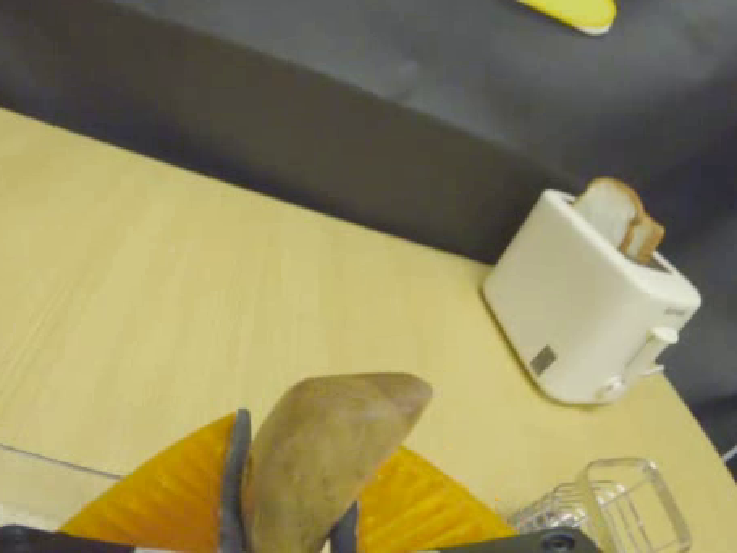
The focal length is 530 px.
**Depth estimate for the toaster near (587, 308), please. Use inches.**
18.0in

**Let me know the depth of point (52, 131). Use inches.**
21.7in

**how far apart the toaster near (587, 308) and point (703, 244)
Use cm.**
36.4cm

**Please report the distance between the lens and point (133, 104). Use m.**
0.572m

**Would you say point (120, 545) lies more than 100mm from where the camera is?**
No

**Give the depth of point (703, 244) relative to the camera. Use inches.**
26.1in

